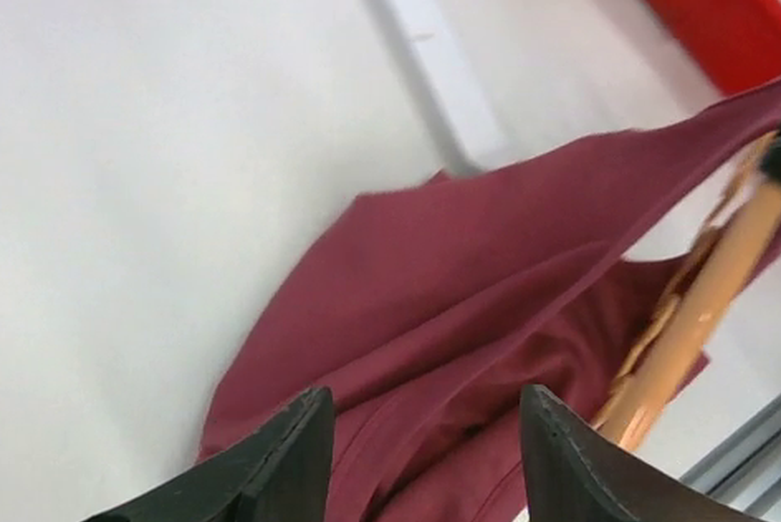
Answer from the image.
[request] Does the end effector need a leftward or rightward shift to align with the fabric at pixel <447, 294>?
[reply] right
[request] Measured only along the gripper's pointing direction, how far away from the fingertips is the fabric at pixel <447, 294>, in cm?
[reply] about 12.8 cm
